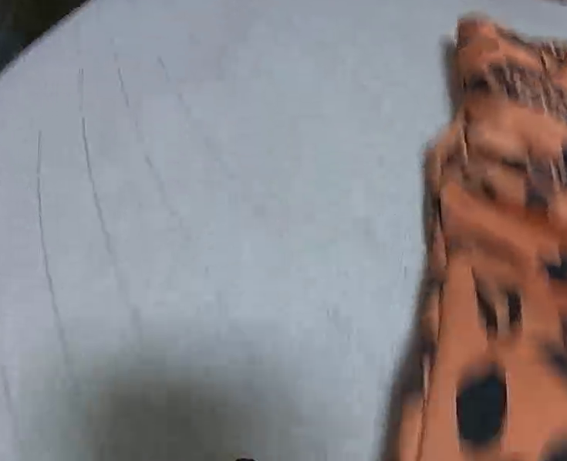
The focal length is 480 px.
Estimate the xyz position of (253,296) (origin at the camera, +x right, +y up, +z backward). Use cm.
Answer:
(-1.2, -2.4, -18.0)

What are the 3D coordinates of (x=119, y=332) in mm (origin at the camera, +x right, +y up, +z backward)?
(-66, -36, -177)

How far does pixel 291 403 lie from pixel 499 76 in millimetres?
224

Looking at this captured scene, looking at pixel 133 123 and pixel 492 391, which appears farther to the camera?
pixel 133 123

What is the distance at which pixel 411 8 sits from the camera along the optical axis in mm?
390

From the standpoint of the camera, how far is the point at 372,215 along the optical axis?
20.4 cm

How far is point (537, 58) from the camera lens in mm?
286

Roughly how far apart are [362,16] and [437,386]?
1.095ft

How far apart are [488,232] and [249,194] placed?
10.9 centimetres

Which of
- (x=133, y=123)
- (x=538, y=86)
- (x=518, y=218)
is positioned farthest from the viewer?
(x=133, y=123)

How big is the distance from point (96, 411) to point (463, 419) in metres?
0.13

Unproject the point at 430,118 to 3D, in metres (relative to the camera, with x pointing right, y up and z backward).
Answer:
(0.079, 0.066, -0.257)

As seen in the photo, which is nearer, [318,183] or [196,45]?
[318,183]

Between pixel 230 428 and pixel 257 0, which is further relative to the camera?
pixel 257 0

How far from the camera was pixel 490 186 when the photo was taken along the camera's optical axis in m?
0.20

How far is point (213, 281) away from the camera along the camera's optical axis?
0.19m

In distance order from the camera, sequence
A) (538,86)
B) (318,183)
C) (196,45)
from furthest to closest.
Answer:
(196,45) > (538,86) > (318,183)

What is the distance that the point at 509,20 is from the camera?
15.03 inches

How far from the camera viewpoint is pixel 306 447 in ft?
0.44

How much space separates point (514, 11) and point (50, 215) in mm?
435

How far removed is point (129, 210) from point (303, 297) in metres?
0.11

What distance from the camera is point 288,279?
0.602 feet

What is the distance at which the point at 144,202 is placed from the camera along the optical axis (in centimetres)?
23.1
